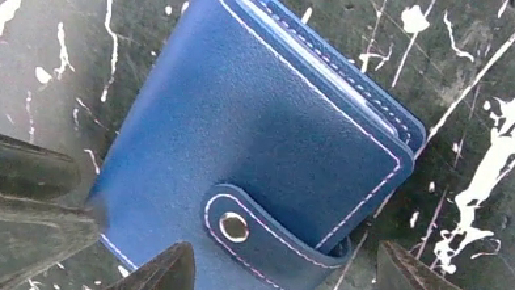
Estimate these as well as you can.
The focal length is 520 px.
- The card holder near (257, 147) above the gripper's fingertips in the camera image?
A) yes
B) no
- A
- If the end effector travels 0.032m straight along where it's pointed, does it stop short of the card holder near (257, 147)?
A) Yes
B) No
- B
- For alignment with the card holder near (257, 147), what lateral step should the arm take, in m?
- left 0.007m
